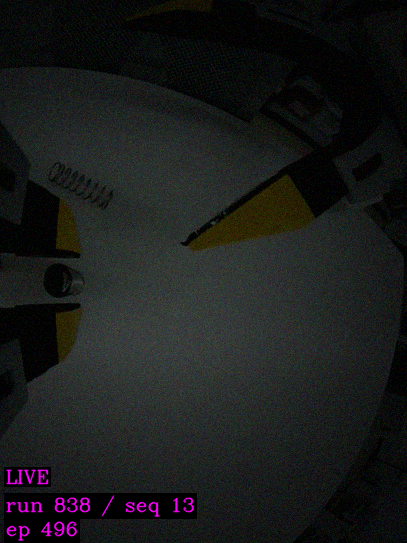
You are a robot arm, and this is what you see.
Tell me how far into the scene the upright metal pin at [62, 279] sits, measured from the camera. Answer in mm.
92
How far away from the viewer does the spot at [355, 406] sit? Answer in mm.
304
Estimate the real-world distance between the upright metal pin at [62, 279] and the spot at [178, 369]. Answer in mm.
118
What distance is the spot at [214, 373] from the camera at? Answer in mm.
185
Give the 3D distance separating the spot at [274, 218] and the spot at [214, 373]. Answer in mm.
150
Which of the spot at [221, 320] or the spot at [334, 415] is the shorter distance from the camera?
spot at [221, 320]
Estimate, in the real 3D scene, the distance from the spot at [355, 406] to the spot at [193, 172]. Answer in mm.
458
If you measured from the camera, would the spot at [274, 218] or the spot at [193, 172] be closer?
spot at [274, 218]
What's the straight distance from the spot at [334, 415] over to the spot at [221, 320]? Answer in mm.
284
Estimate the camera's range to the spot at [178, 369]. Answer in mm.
171
